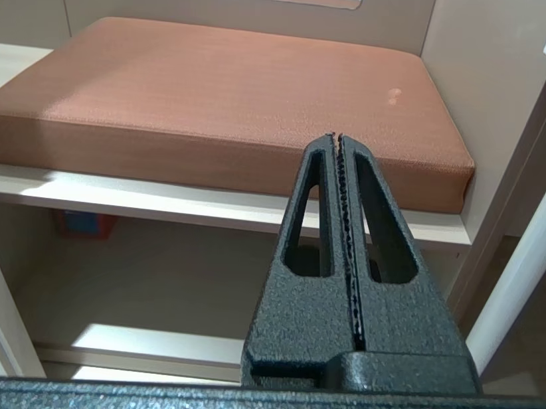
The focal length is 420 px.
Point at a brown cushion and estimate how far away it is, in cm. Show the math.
Location: (173, 102)
Endpoints: (6, 83), (459, 136)
Apparent size = √((459 − 6)² + (136 − 83)²) = 456 px
Physical size ≈ 64.7 cm
Depth = focal length × physical size ÷ apparent size = 420 × 64.7 ÷ 456 = 59.6 cm
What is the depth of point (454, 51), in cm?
69.4
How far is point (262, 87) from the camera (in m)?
0.664
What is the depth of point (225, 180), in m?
0.585
